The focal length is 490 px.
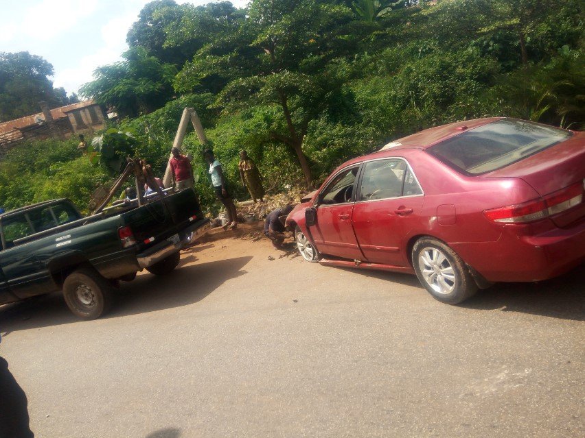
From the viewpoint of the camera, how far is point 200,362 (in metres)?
4.97

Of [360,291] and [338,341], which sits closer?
[338,341]

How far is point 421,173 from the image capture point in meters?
4.72

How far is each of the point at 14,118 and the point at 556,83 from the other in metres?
59.0

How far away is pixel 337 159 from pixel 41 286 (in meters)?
7.33

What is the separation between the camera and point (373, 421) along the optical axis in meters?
3.31

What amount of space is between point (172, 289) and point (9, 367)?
2.55 metres

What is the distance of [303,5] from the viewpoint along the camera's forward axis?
9461mm

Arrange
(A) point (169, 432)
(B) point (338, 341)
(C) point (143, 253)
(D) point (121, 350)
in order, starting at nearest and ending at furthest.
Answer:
(A) point (169, 432) < (B) point (338, 341) < (D) point (121, 350) < (C) point (143, 253)

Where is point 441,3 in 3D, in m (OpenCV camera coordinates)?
(3.38, -4.90, 11.14)

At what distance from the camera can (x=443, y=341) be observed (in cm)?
412

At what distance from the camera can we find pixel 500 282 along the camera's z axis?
4580 millimetres

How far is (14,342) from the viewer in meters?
7.28

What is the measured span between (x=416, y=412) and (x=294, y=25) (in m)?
8.11

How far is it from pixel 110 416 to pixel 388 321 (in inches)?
106

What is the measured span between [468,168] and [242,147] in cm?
956

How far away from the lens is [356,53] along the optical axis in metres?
10.4

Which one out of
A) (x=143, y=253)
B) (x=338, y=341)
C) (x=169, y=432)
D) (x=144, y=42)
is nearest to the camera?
(x=169, y=432)

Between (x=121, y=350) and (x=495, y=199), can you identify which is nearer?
(x=495, y=199)

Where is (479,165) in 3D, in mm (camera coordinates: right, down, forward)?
(1722, -493, 4517)

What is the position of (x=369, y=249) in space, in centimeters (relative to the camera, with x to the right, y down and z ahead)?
(89, 35, 562)

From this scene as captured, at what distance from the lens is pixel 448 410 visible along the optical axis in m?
3.20
